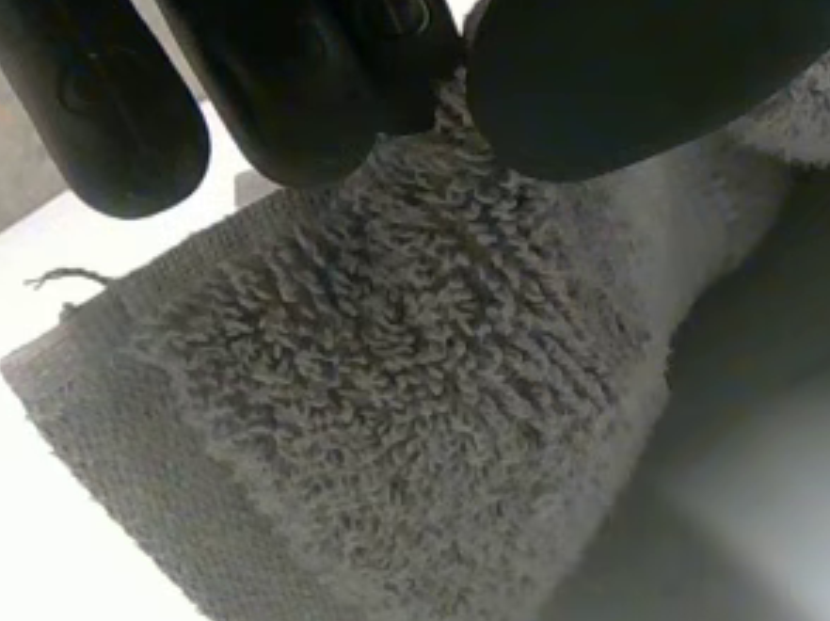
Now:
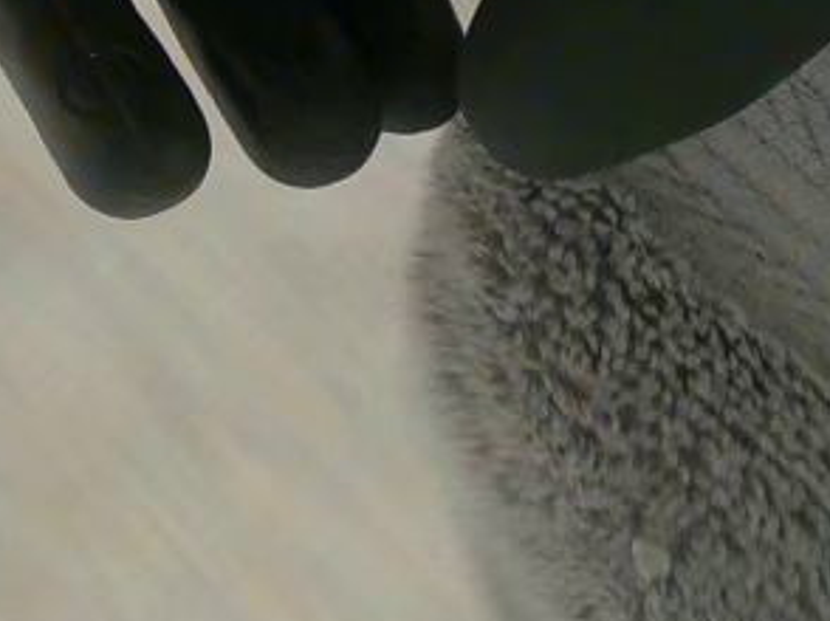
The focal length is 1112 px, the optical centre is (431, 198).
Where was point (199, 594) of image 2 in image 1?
out of view
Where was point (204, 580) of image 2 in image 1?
out of view
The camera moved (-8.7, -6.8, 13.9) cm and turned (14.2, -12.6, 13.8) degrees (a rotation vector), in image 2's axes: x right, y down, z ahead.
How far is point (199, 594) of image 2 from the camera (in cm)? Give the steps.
Match in image 1: out of view, so can't triangulate
Depth: about 57.3 cm
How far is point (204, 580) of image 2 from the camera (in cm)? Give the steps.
Match in image 1: out of view, so can't triangulate
Depth: about 57.3 cm
